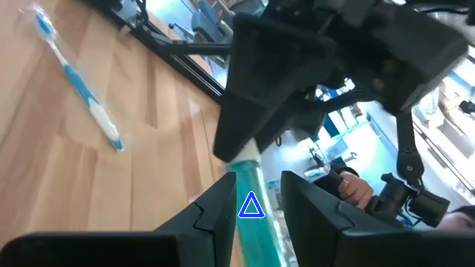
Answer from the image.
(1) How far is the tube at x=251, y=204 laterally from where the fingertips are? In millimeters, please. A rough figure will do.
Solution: 4 mm left, roughly.
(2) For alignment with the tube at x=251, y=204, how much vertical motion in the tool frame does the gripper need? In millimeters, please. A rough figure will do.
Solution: Nudge it 18 mm down.
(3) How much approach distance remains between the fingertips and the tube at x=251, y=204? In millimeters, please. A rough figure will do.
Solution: About 5 mm.
